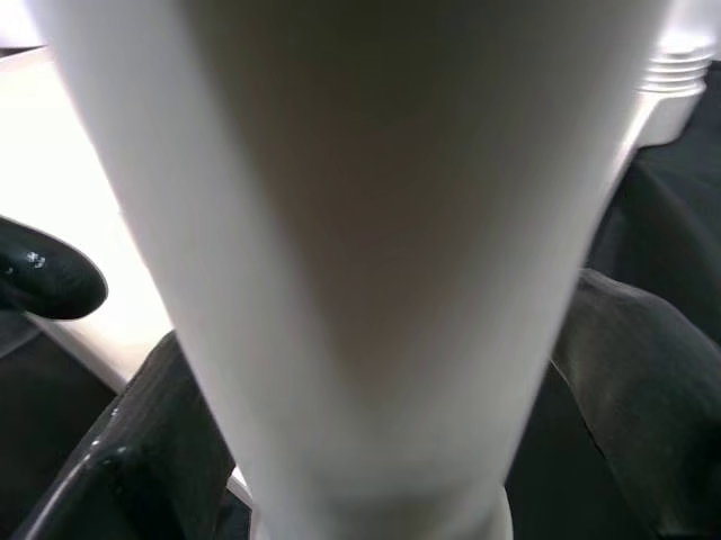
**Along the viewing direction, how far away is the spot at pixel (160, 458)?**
about 0.058 m

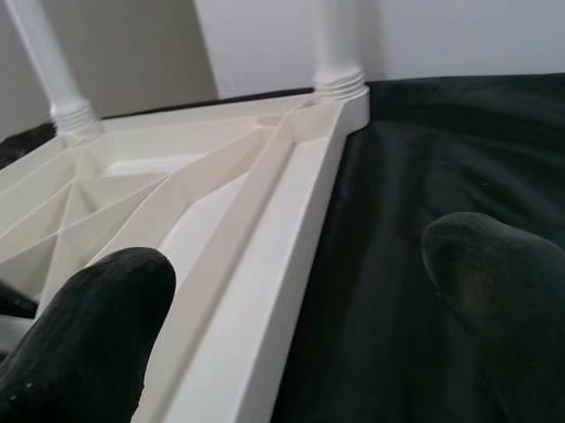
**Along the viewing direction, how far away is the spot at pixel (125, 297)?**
about 0.077 m

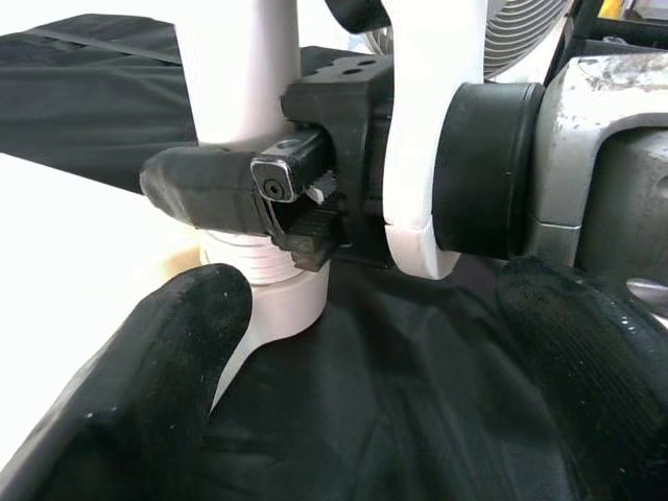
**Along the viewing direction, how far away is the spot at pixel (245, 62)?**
about 0.118 m

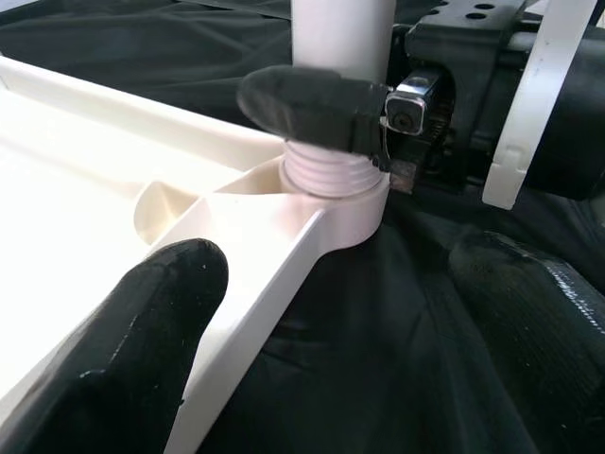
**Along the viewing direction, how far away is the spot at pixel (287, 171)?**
about 0.180 m

